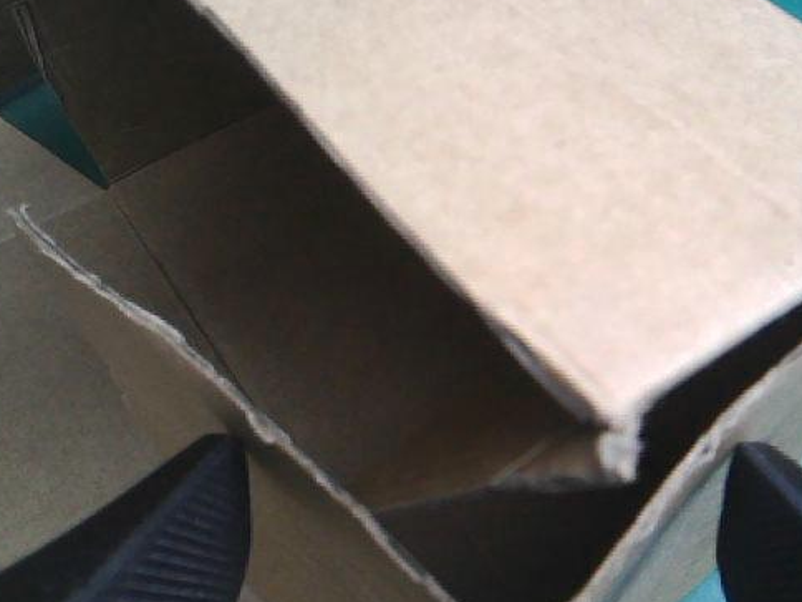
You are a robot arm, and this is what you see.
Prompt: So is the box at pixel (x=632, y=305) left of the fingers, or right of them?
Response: Right.

